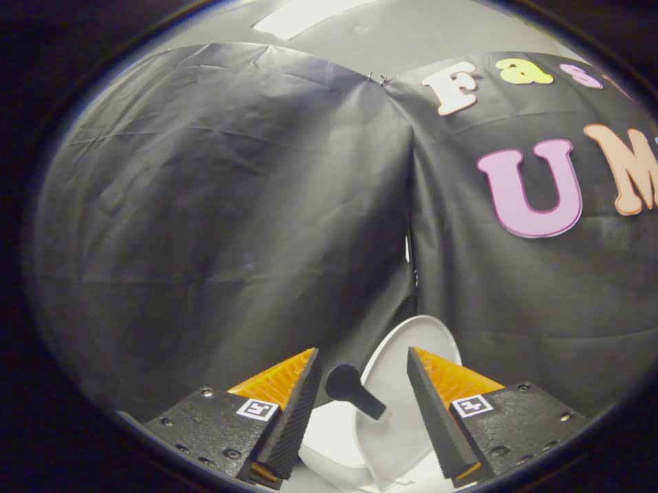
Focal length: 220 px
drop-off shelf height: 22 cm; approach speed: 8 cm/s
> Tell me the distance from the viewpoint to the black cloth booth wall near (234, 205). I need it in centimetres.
Around 40.2 cm
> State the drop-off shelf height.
22 cm
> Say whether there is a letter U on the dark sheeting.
Yes, there is.
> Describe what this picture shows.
A wide-angle view past two black and orange gripper jaws shows a white object and a black-handled item in front of black sheeting decorated with colourful letters.
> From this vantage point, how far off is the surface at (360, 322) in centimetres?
Around 45.3 cm
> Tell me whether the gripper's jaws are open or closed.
The gripper's jaws are open.
